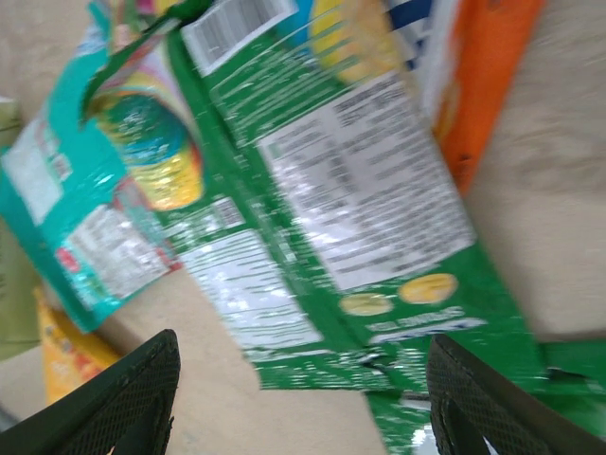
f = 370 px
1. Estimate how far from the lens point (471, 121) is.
roughly 12.0 cm
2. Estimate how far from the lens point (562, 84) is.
roughly 11.3 cm
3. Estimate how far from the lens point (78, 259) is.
roughly 22.8 cm
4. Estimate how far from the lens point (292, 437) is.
roughly 21.1 cm
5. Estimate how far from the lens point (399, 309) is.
roughly 13.2 cm
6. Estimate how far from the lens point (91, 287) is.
roughly 23.8 cm
